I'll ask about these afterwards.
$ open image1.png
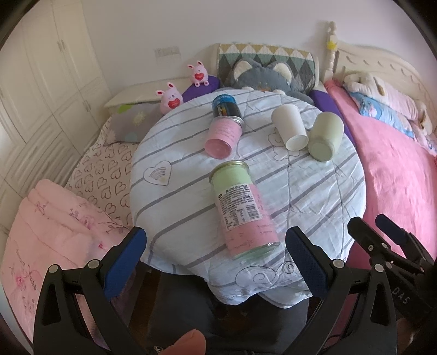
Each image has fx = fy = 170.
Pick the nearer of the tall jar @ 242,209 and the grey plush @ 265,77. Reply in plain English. The tall jar is nearer.
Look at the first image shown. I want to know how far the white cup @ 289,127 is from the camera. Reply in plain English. It's about 0.305 metres away.
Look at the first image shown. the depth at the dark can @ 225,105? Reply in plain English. 0.356 metres, roughly.
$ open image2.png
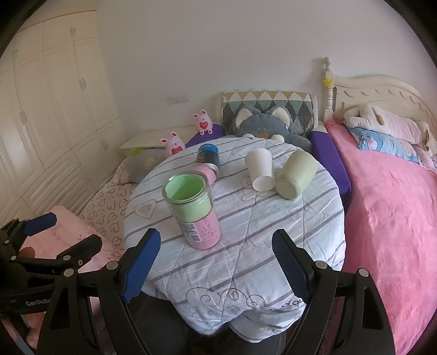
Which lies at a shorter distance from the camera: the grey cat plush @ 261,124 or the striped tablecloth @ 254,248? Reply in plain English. It's the striped tablecloth.
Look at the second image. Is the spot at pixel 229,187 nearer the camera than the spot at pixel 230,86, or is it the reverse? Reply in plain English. It looks like the spot at pixel 229,187 is nearer.
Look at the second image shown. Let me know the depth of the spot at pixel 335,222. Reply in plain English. Maybe 0.278 metres.
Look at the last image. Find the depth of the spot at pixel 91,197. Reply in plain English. 1.595 metres from the camera.
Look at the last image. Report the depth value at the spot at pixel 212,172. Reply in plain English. It's roughly 0.408 metres from the lens.
